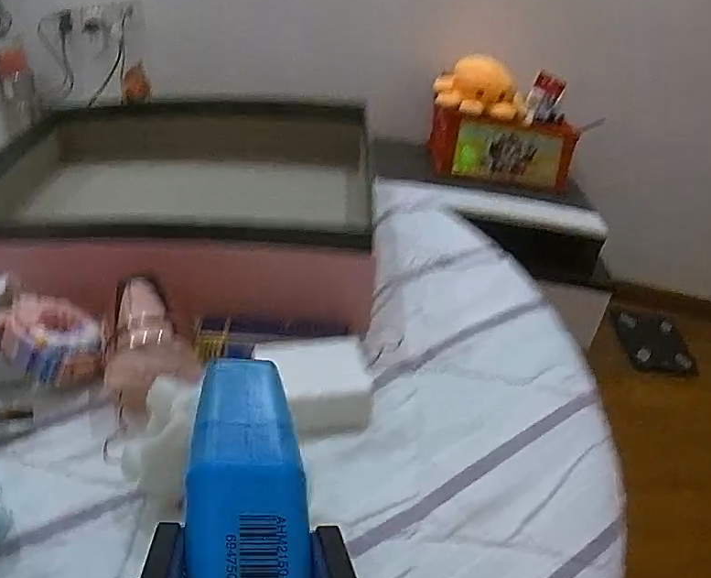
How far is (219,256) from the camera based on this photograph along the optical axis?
27.6cm

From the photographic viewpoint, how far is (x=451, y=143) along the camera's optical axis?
1.251 m

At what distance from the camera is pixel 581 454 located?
243mm

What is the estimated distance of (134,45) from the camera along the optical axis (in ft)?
4.251

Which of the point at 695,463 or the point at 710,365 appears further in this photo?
the point at 710,365

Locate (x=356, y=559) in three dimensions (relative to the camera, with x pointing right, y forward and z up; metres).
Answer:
(0.003, 0.189, -0.097)

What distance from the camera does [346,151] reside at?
1.561ft

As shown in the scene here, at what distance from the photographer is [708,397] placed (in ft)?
4.517

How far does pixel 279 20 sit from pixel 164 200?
3.500 feet

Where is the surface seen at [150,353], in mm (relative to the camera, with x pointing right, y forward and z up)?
(-87, 229, -26)

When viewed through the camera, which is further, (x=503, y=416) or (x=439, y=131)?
(x=439, y=131)

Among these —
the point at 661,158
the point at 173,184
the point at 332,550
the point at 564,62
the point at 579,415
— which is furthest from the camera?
the point at 661,158

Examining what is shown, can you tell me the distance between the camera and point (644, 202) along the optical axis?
1.534m

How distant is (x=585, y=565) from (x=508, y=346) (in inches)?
5.12

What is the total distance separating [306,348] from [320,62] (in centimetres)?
124.8

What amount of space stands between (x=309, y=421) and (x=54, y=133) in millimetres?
383

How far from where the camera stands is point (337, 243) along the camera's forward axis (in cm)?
27.4

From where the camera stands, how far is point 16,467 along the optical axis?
204mm

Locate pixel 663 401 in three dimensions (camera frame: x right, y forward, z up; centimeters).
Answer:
(84.0, 133.5, -25.1)

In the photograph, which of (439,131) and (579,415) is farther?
(439,131)

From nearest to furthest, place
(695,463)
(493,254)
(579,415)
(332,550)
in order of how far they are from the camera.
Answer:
1. (332,550)
2. (579,415)
3. (493,254)
4. (695,463)

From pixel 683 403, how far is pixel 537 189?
693 mm

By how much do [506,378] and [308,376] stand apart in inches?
4.13
